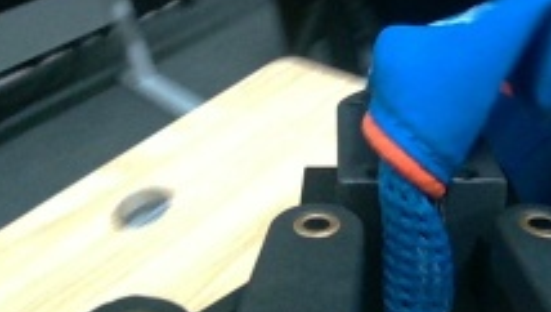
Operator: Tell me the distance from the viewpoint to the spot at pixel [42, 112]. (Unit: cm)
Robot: Looks like 196.9 cm.
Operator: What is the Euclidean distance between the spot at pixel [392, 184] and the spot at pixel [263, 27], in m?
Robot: It comes to 2.138 m.
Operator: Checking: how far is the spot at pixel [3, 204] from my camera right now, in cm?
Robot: 160.2 cm.
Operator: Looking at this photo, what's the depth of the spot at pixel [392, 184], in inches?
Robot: About 3.1 in.
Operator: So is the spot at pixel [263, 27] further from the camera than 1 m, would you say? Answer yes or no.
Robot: Yes.
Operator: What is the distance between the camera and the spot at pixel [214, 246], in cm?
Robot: Approximately 44.8 cm.
